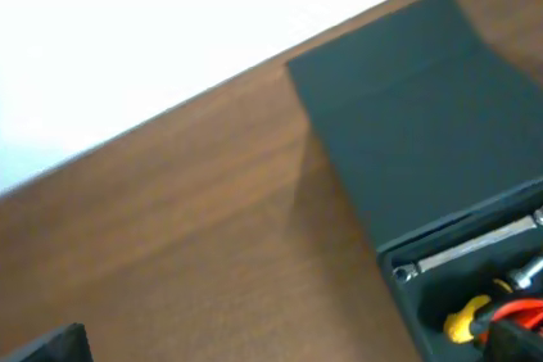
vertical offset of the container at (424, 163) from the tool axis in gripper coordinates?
0.062 metres down
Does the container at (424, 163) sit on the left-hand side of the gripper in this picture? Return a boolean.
False
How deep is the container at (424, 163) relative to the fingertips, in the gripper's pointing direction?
0.267 metres
